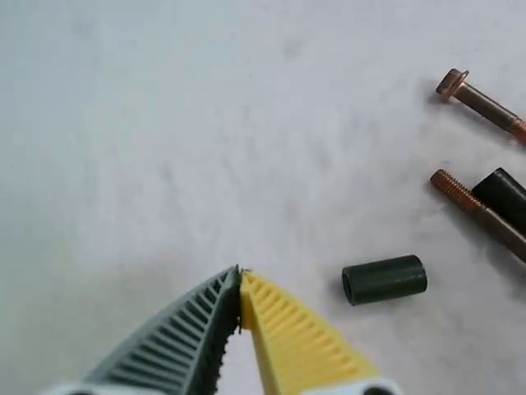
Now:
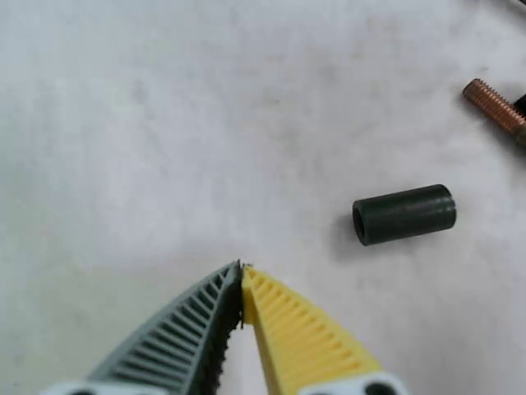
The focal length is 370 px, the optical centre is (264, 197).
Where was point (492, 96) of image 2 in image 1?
[454, 184]
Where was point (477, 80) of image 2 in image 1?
[441, 170]
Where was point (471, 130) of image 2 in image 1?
[438, 211]
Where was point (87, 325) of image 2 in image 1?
hidden
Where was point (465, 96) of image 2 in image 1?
[432, 183]
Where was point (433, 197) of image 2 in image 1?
[407, 266]
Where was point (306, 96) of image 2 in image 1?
[304, 179]
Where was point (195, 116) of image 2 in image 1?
[212, 193]
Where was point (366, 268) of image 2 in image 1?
[354, 326]
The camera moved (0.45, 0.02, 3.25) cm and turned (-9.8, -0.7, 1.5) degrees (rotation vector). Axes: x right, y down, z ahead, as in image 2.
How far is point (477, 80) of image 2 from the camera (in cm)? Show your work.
Same point in image 1: (441, 170)
Lens distortion: small
Without the rotation = (441, 170) rotated by (9.8, 0.7, -1.5) degrees = (450, 100)
Shift in x = 450 - 477 = -27 px
Pixels from centre = 450 - 264 = 186 px
Depth = (focal length · move right - pixels from centre · move ahead) / shift = (370 · 0.45 - 186 · 3.25) / (-27) = (166.5 - 604.5) / (-27) = -438 / (-27) = 16.2 cm
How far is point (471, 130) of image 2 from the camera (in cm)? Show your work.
Same point in image 1: (438, 211)
Lens distortion: small
Without the rotation = (438, 211) rotated by (9.8, 0.7, -1.5) degrees = (445, 143)
Shift in x = 445 - 471 = -26 px
Pixels from centre = 445 - 264 = 181 px
Depth = (focal length · move right - pixels from centre · move ahead) / shift = (370 · 0.45 - 181 · 3.25) / (-26) = (166.5 - 588.25) / (-26) = -421.75 / (-26) = 16.2 cm
